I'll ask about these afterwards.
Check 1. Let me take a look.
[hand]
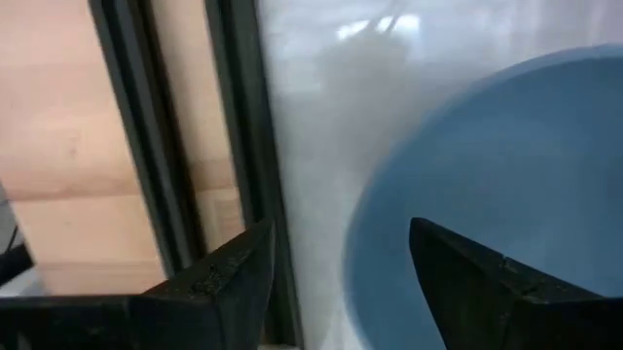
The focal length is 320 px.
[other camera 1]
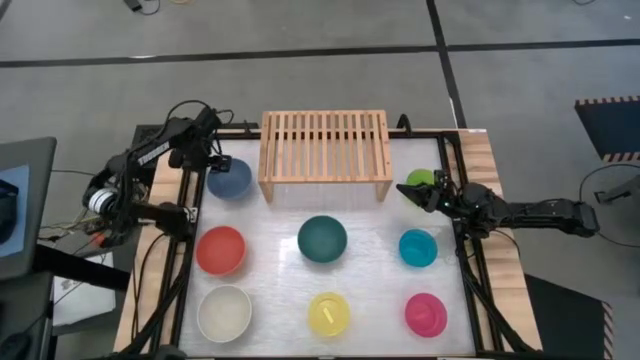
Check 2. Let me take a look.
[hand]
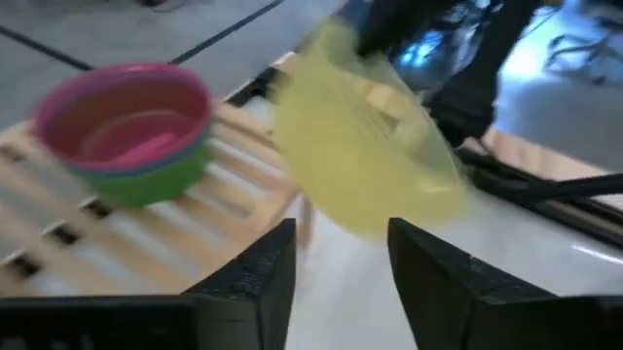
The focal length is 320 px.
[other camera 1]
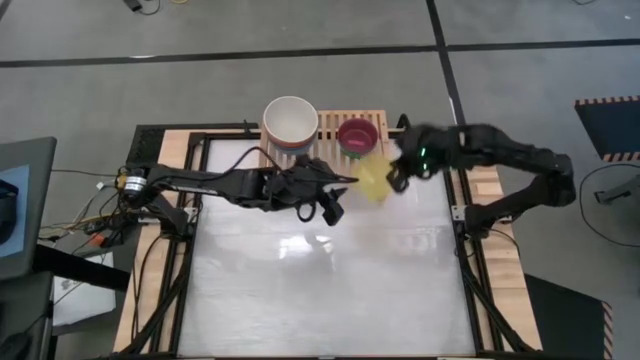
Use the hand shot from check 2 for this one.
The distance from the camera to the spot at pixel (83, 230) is 230 millimetres.
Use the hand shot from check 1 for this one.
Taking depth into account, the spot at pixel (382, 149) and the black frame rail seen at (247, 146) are 75 millimetres apart.
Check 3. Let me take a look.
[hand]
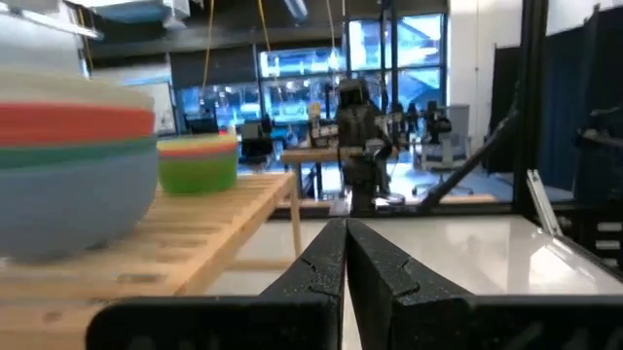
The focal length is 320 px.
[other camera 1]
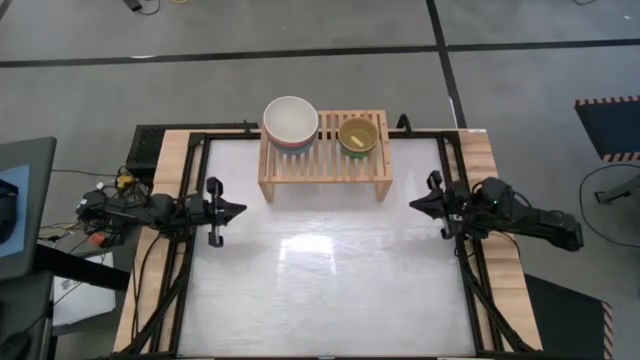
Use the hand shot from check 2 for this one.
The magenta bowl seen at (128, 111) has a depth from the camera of 268 millimetres.
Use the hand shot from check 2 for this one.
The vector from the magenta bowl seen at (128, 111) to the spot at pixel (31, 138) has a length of 95 millimetres.
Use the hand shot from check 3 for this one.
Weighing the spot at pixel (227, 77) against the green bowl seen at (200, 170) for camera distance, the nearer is the green bowl seen at (200, 170).
